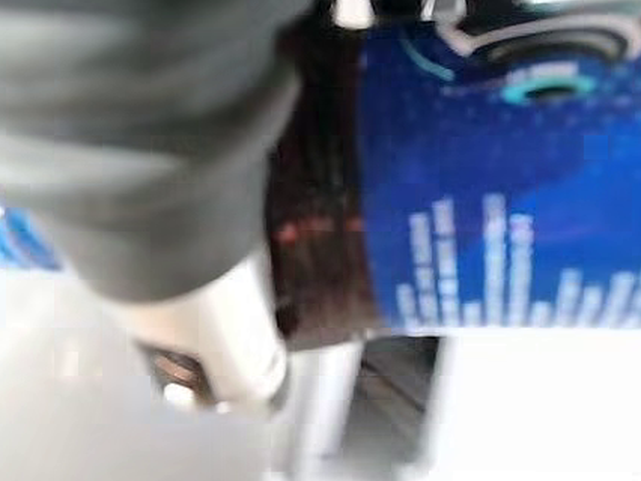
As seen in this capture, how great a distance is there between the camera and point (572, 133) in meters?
0.07

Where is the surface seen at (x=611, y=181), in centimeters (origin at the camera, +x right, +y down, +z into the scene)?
(4.3, -0.9, 7.1)

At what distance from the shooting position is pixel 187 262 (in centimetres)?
7.0

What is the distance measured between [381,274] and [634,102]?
4.7 centimetres

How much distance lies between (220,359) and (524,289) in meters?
0.06

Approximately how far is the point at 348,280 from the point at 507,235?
0.03 metres

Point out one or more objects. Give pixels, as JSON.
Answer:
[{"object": "label", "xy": [584, 209]}]

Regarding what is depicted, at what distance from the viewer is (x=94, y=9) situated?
0.146 ft

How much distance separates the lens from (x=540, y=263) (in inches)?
3.07

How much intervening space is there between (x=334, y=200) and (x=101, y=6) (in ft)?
0.15

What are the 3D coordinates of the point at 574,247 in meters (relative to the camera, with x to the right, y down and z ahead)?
(0.040, 0.001, 0.075)

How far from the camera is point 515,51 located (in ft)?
0.25

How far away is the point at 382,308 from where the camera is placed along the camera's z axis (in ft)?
0.29

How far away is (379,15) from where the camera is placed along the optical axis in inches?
3.75

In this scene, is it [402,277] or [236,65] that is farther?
[402,277]

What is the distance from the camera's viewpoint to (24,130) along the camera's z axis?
0.06 metres

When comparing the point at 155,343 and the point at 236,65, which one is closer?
the point at 236,65
